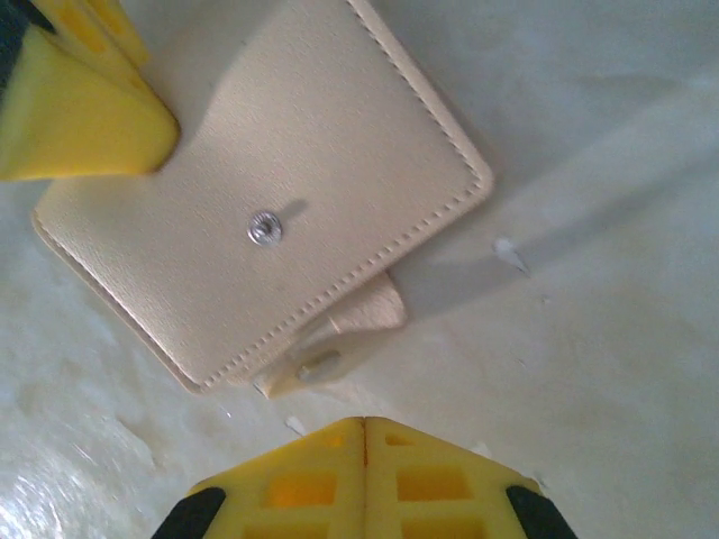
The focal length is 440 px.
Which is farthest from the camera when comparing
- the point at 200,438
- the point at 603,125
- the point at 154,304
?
the point at 200,438

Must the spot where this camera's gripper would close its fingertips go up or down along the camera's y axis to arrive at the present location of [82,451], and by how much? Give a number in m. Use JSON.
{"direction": "down", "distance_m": 0.033}

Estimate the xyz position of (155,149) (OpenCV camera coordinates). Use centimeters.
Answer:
(-5.0, -3.0, 10.8)

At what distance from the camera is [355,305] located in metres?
0.125

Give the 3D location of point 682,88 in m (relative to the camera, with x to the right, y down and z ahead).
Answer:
(0.072, -0.041, 0.097)

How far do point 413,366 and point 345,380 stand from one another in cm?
2.1

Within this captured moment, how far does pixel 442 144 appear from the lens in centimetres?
9.8

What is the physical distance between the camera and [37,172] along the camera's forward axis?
9.0 cm

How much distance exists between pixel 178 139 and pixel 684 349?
5.16 inches

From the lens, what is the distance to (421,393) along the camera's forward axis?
0.121 m

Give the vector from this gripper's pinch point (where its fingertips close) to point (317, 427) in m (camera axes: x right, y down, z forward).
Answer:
(-0.013, 0.011, 0.039)

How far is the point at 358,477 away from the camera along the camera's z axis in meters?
0.066

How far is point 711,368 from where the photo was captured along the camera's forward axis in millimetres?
98

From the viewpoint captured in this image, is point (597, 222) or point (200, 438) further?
point (200, 438)

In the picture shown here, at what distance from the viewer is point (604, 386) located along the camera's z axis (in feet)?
0.346

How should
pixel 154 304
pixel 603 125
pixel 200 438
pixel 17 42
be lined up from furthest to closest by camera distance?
1. pixel 200 438
2. pixel 154 304
3. pixel 603 125
4. pixel 17 42

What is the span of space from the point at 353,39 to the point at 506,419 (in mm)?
99

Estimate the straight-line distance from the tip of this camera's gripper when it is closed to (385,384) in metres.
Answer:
0.032

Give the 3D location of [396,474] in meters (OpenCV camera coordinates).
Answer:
(0.006, 0.031, 0.069)

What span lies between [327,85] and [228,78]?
0.025 meters

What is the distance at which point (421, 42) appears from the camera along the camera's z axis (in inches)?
4.57

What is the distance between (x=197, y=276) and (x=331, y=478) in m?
0.074

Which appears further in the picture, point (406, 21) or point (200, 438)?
point (200, 438)

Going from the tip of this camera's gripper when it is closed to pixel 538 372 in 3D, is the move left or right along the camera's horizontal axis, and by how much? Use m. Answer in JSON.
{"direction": "right", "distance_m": 0.044}

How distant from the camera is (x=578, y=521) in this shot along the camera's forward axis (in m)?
0.109

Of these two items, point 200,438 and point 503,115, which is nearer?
point 503,115

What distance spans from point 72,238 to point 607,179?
0.465ft
